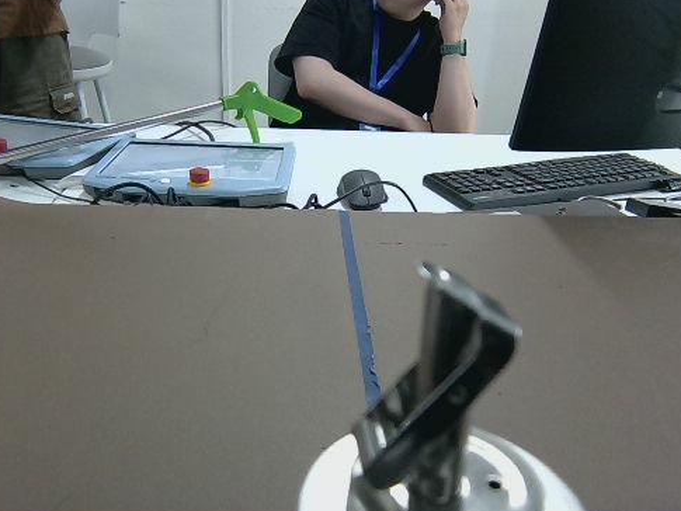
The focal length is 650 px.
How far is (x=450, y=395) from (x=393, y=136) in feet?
4.020

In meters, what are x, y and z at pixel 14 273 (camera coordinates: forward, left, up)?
(0.513, 0.261, -0.014)

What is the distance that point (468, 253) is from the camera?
1.957 feet

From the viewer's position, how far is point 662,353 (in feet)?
1.530

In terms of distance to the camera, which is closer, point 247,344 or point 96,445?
point 96,445

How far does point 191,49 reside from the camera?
2396 mm

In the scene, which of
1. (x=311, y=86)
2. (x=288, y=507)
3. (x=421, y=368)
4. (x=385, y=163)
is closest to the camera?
(x=421, y=368)

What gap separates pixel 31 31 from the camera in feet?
5.017

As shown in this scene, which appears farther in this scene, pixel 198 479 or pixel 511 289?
pixel 511 289

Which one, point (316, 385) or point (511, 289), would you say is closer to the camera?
point (316, 385)

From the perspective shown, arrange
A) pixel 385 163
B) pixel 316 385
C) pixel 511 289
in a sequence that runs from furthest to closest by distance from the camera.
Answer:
pixel 385 163
pixel 511 289
pixel 316 385

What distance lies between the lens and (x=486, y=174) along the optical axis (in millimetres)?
1069

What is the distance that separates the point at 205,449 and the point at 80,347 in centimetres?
13.5

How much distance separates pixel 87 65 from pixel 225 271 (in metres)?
1.824

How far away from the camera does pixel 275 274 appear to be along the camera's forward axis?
1.765 feet

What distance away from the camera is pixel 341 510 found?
112mm

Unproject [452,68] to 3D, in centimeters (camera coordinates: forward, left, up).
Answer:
(148.5, -25.5, 42.6)

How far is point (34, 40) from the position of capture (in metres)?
1.545

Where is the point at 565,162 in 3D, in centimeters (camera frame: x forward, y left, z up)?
(114.9, -39.3, 16.3)

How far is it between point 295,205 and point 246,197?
0.071 m

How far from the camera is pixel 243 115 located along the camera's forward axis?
114.8cm

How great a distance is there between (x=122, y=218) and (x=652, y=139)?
640 mm

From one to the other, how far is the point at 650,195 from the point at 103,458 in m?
0.981
